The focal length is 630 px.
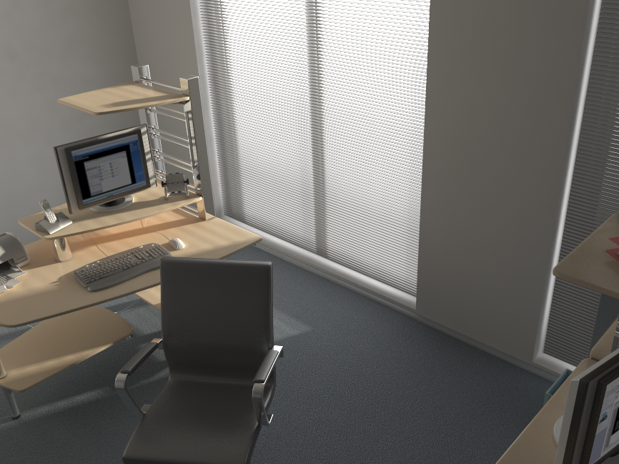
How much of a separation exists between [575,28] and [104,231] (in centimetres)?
267

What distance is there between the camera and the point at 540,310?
337 cm

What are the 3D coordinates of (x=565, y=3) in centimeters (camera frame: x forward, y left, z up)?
(271, -111, 99)

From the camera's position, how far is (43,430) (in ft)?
10.9

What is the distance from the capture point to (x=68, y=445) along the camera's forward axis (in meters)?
3.22

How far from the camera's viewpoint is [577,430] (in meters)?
1.62

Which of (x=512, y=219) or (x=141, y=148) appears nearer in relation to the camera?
(x=512, y=219)

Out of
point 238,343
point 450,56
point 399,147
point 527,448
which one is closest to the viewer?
point 527,448

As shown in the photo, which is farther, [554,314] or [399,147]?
[399,147]

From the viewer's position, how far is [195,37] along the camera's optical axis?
4610 millimetres

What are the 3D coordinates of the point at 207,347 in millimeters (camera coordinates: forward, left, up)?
(2743, 438, -496)

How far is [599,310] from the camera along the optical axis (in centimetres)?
218

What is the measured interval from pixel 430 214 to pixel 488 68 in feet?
3.04

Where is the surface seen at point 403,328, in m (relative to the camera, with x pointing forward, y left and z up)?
(3.95, -0.59, -0.60)

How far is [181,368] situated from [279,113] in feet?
6.87

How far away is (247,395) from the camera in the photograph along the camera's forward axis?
275cm

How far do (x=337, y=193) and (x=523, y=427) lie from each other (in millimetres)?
1881

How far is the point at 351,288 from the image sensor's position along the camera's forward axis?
4360mm

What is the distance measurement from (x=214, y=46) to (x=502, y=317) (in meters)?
2.74

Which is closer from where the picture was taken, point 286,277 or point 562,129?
point 562,129

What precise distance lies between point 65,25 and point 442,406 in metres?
3.75

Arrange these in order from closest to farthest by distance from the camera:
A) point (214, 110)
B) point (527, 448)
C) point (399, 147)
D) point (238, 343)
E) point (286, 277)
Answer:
1. point (527, 448)
2. point (238, 343)
3. point (399, 147)
4. point (286, 277)
5. point (214, 110)

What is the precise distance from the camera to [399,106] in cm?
362
